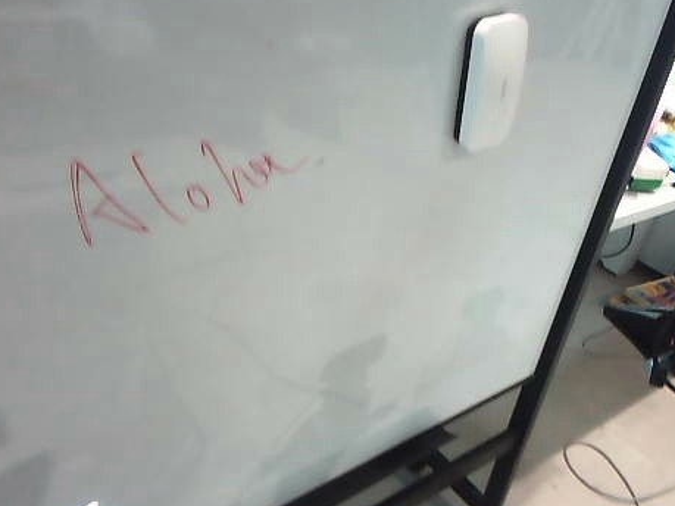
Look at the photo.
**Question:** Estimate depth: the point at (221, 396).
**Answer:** Around 67.3 centimeters.

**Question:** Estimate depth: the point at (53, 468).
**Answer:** Around 59.2 centimeters.

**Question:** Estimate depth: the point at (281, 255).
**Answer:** Around 62.5 centimeters.

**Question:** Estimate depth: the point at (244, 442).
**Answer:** Around 73.2 centimeters.

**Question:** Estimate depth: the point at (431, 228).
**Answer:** Around 74.3 centimeters.

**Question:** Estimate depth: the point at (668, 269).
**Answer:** Around 272.2 centimeters.

